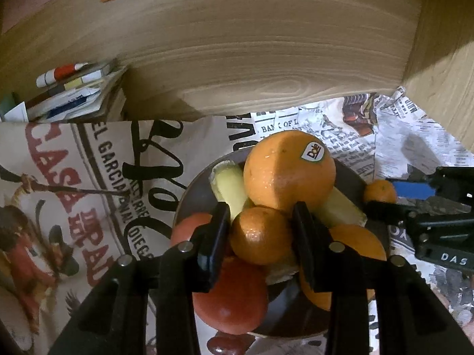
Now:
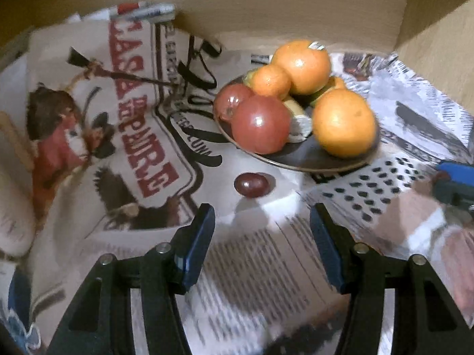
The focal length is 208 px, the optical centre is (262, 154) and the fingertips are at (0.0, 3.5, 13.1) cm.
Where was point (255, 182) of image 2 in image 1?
[229, 351]
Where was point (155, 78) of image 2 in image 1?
[98, 188]
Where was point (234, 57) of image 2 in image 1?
[203, 125]
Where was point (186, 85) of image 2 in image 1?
[141, 184]
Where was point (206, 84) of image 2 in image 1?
[169, 170]
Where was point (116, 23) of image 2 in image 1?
[32, 128]
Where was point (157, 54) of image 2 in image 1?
[91, 161]
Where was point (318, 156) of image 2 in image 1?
[304, 307]
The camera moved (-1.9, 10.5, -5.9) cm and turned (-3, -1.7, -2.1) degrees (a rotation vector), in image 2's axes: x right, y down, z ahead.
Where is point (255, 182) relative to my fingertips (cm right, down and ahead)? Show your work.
Same point in image 1: (229, 351)
Lens distortion: too large to triangulate
Depth ~ 15.6 cm
Right of the camera = (x - centre x) * depth / focal length = (255 - 262) * 15.6 / 208 = -0.5 cm
Down from the camera = (y - centre y) * depth / focal length = (182 - 154) * 15.6 / 208 = 2.1 cm
From the fingertips = (right, down, depth) - fingertips = (-0.5, 2.1, 15.6) - (0.0, 3.5, 13.1) = (-0.5, -1.4, 2.5) cm
Between the fingers? no
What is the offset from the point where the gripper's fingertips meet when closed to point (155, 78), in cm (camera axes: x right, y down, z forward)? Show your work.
Same point in image 1: (98, 188)
Lens distortion: too large to triangulate
Depth ~ 20.3 cm
Right of the camera ~ -12.3 cm
Down from the camera ~ -8.7 cm
From the fingertips = (right, down, depth) - fingertips = (-12.3, -8.7, 20.3) - (0.0, 3.5, 13.1) = (-12.3, -12.2, 7.2) cm
Between the fingers? no
